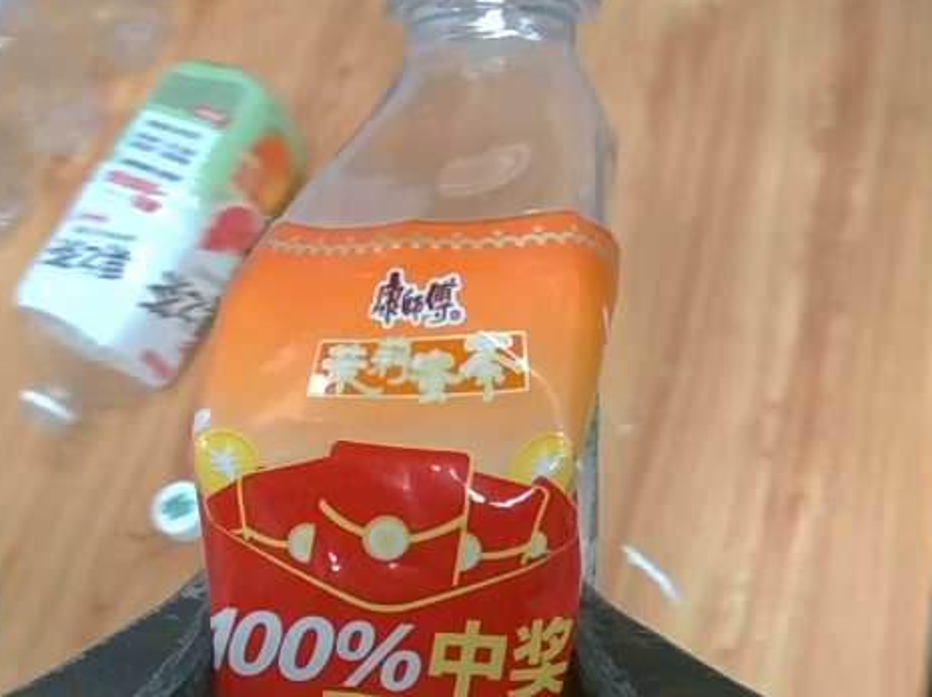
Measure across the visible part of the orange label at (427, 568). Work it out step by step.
Real span ≈ 4.1 cm
Endpoints: (206, 551), (580, 580)
Span in pixels = √((580 − 206)² + (580 − 551)²) = 375 px
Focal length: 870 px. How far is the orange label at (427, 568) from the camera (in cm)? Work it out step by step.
Distance = focal length × real span ÷ span in pixels = 870 × 4.1 ÷ 375 = 9.5 cm
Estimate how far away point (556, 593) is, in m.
0.09
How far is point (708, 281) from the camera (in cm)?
43.1
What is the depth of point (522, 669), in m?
0.09
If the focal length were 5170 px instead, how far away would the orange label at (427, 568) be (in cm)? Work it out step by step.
Distance = focal length × real span ÷ span in pixels = 5170 × 4.1 ÷ 375 = 56.5 cm
